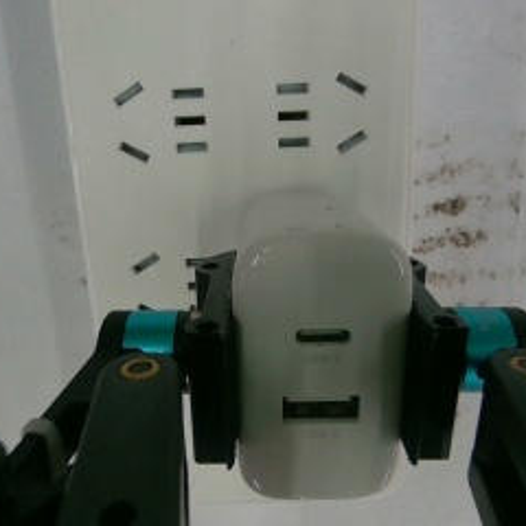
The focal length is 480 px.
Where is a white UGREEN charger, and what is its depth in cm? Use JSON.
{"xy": [323, 272], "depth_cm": 8.1}
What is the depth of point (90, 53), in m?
0.112
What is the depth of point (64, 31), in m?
0.111
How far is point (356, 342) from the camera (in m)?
0.083
